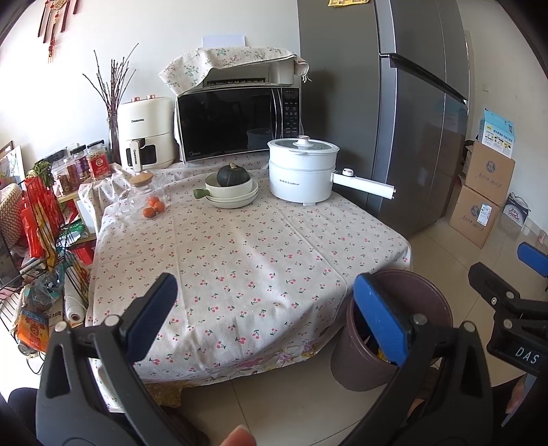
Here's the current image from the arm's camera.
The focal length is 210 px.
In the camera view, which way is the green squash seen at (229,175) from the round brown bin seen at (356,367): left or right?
left
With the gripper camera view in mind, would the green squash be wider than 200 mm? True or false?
False.
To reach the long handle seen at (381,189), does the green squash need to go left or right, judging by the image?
right
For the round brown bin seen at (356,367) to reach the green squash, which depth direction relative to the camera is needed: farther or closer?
farther
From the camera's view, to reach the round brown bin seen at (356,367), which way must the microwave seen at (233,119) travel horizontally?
right
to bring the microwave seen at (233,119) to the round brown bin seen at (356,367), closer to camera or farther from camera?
closer
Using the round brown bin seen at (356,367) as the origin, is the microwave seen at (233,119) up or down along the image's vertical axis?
up
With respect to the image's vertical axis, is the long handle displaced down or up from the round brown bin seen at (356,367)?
up
